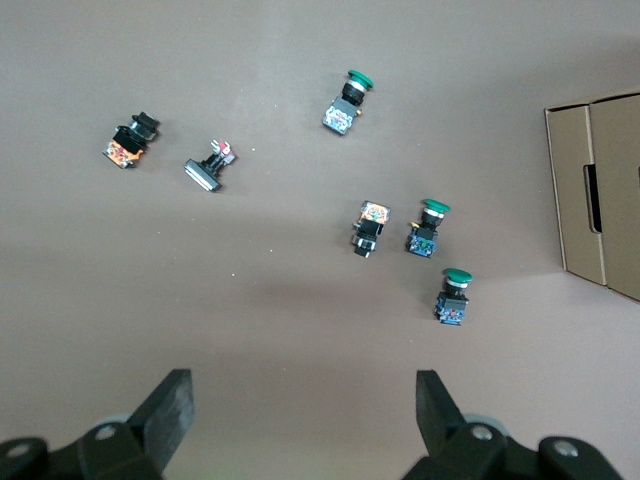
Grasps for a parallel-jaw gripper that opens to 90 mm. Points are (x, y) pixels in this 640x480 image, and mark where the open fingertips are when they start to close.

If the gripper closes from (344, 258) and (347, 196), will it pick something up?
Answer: No

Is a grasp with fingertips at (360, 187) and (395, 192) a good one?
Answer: No

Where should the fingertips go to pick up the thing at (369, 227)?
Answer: [[348, 222], [384, 236]]

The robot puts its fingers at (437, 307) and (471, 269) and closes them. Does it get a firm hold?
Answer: No

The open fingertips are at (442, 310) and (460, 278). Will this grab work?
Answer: No

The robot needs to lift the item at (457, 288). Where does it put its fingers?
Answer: [[430, 283], [477, 293]]

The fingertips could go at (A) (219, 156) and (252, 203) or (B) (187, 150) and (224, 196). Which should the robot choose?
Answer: B

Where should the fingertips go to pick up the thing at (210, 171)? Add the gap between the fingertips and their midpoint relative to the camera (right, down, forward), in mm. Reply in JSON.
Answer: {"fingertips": [[193, 182], [238, 150]], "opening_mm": 78, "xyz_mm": [-146, -103, 530]}

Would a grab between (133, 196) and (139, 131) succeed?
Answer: No

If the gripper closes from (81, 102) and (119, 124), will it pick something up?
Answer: No

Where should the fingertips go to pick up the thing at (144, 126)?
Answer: [[114, 130], [151, 152]]

